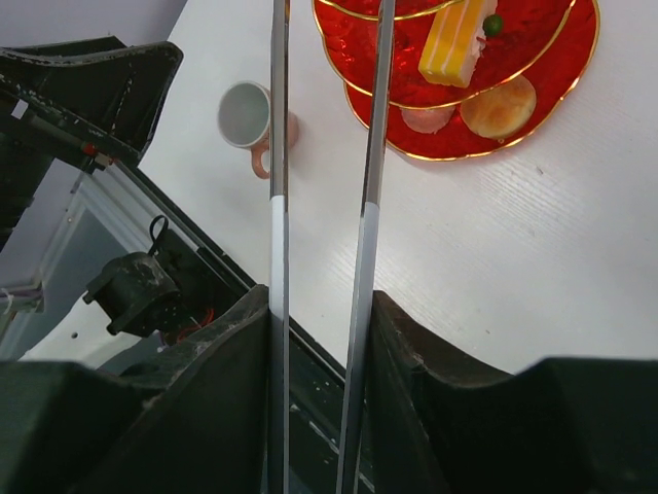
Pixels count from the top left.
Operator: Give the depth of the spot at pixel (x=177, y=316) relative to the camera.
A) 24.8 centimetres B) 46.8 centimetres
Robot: B) 46.8 centimetres
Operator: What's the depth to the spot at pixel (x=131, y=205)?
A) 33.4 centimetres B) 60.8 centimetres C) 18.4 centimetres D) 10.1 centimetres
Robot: B) 60.8 centimetres
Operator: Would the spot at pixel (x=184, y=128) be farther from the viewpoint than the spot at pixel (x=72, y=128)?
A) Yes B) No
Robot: A) Yes
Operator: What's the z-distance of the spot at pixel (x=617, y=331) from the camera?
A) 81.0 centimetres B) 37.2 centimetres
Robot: B) 37.2 centimetres
